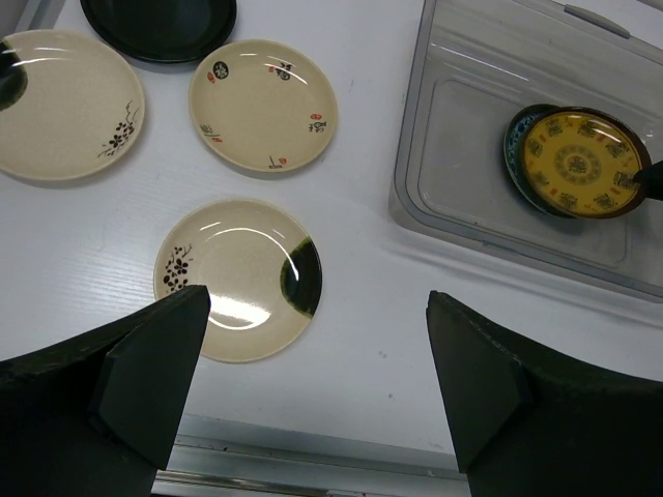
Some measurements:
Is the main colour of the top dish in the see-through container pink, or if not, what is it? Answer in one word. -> Yellow
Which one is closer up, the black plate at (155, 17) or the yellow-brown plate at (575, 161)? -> The black plate
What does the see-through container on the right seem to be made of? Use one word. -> Plastic
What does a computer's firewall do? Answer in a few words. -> Blocks unwanted network traffic
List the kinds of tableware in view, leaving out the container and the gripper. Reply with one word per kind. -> Plates
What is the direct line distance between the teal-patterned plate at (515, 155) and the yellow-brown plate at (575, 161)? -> 8.0 cm
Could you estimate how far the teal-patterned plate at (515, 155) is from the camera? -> 47.6 cm
